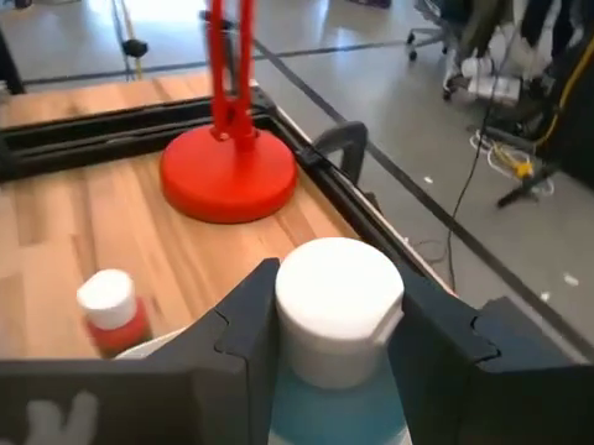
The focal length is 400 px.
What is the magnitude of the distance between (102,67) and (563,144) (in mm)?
2676

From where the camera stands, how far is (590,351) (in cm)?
132.0

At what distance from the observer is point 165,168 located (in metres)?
0.410

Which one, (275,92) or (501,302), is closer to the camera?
(501,302)

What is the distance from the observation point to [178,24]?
10.163ft

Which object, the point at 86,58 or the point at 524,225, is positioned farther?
the point at 86,58

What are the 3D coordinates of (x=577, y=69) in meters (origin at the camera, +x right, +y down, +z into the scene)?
(1.271, -0.692, 1.788)

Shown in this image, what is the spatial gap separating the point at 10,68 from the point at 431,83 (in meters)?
2.407

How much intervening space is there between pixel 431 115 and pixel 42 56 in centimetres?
245.6

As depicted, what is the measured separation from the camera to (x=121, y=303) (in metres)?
0.217

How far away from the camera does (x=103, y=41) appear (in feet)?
9.074

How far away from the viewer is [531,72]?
98.62 inches

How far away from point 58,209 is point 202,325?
1.274ft

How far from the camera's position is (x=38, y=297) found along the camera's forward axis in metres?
0.320

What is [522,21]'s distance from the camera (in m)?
2.468

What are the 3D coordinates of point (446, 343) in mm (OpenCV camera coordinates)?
(25, 20, 67)

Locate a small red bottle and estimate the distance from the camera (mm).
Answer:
(108, 309), 214 mm

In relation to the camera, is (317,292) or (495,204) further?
(495,204)

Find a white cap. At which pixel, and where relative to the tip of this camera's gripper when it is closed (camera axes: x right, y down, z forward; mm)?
(338, 294), offset (-3, -4, -27)
